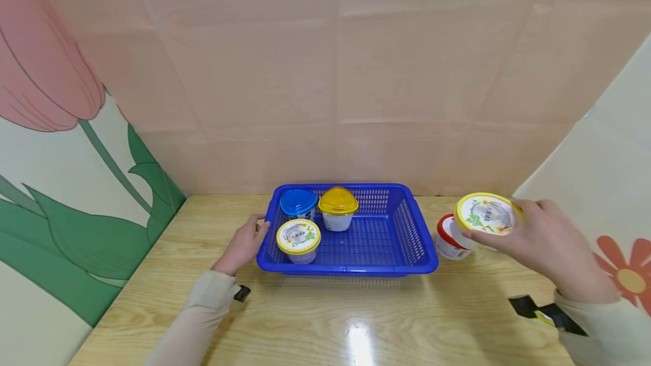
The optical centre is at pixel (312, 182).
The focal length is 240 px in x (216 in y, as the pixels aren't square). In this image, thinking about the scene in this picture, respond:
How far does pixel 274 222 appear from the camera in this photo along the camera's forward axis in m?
0.558

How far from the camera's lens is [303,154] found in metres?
0.645

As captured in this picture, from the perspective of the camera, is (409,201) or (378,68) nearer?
(378,68)

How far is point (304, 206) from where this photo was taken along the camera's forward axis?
0.590 meters

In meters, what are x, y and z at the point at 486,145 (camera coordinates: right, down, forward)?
(0.430, -0.101, 0.598)

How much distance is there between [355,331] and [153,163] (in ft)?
2.156

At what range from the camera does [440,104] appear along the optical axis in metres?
0.517

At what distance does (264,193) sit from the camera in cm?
78.9

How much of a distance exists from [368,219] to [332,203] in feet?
0.489

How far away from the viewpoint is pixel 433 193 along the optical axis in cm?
72.8

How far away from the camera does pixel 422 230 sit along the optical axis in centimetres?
50.6

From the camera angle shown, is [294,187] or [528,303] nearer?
[528,303]

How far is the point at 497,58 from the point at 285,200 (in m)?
0.530

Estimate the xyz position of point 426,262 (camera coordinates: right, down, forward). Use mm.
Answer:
(213, 167, 452)

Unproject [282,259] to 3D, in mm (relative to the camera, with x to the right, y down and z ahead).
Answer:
(-70, 200, 563)

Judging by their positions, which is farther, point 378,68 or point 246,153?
point 246,153

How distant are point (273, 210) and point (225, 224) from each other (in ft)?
0.652

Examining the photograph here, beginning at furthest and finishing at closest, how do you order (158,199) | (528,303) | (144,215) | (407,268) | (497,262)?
(158,199) > (144,215) > (497,262) > (407,268) > (528,303)

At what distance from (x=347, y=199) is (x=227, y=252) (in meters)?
0.289

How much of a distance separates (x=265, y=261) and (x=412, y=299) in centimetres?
31.0

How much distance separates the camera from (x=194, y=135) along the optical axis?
606 millimetres

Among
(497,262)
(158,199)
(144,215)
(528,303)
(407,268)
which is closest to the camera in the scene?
(528,303)

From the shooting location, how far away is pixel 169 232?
670 millimetres
